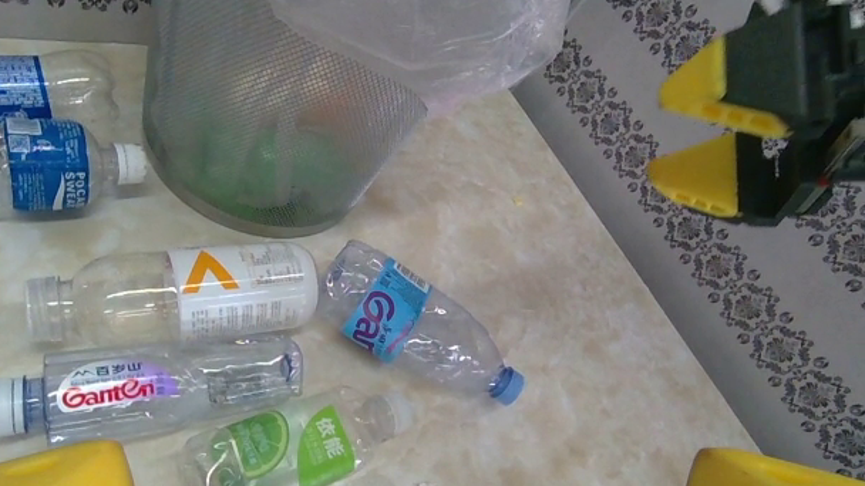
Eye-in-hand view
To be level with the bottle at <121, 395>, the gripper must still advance 19 centimetres.
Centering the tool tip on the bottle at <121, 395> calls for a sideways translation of 17 centimetres to the left.
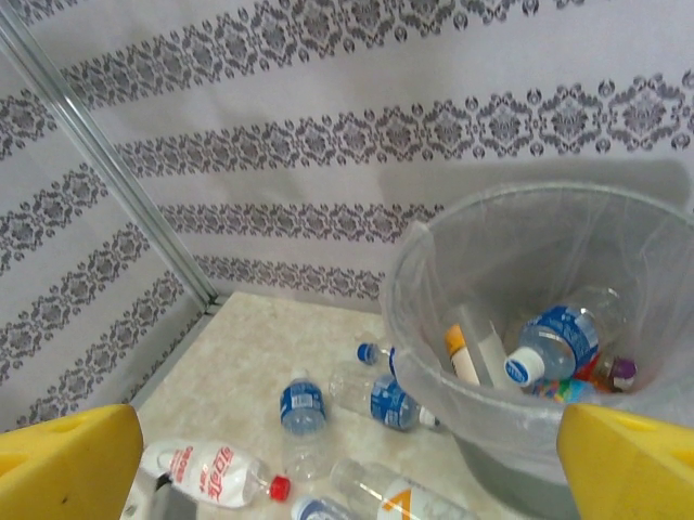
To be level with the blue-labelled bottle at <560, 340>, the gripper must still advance 26 centimetres.
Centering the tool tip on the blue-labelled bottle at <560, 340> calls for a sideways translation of 20 centimetres to the right.
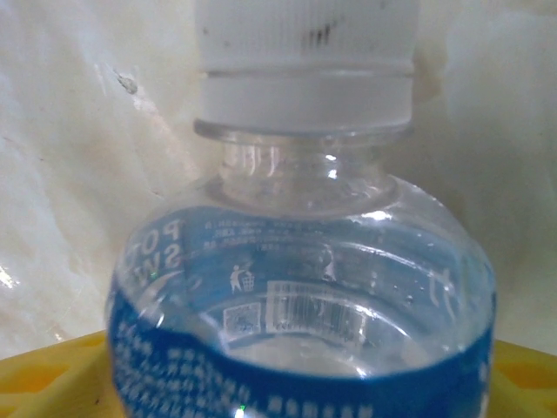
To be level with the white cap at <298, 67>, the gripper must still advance 1 centimetre.
